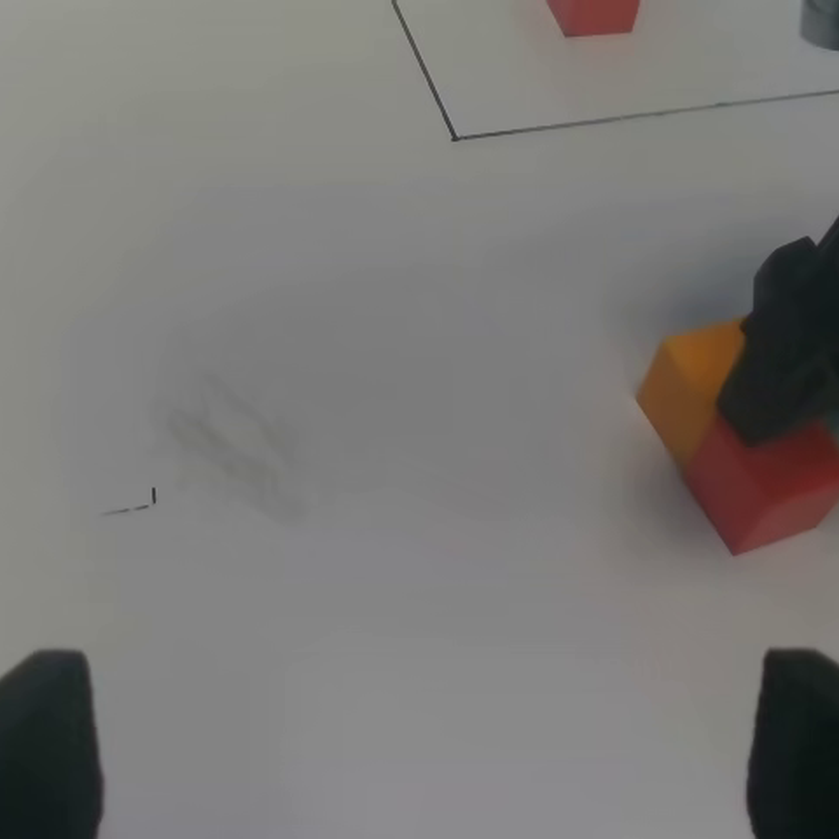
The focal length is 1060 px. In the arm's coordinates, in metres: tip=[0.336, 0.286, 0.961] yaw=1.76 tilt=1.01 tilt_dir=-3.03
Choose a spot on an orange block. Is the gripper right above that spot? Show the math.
Orange block: at (689, 367)
Where the gripper would land: below the image
Error right in the image ≈ 0.125 m
Error up in the image ≈ 0.194 m
Image right, in the arm's axes = (cos(yaw), sin(yaw)) = (cos(1.76), sin(1.76)) = (-0.188, 0.982)
Image up, in the arm's axes = (-sin(yaw), cos(yaw)) = (-0.982, -0.188)
Move = error right * image right + error up * image up = 0.125 * (-0.188, 0.982) + 0.194 * (-0.982, -0.188) = (-0.214, 0.086) m
Target = tip + move = (0.336, 0.286) + (-0.214, 0.086) = (0.122, 0.372) m
Length of the move = sqrt((-0.214)^2 + 0.086^2) = 0.231 m
Lined up (within 0.02 m)? 0.231 >= 0.02, so no
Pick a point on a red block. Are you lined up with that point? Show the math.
Red block: at (768, 493)
Where the gripper would land: below the image
Error right in the image ≈ 0.143 m
Error up in the image ≈ 0.141 m
Image right, in the arm's axes = (cos(yaw), sin(yaw)) = (cos(1.76), sin(1.76)) = (-0.188, 0.982)
Image up, in the arm's axes = (-sin(yaw), cos(yaw)) = (-0.982, -0.188)
Move = error right * image right + error up * image up = 0.143 * (-0.188, 0.982) + 0.141 * (-0.982, -0.188) = (-0.165, 0.114) m
Target = tip + move = (0.336, 0.286) + (-0.165, 0.114) = (0.171, 0.400) m
Length of the move = sqrt((-0.165)^2 + 0.114^2) = 0.201 m
Lined up (within 0.02 m)? 0.201 >= 0.02, so no
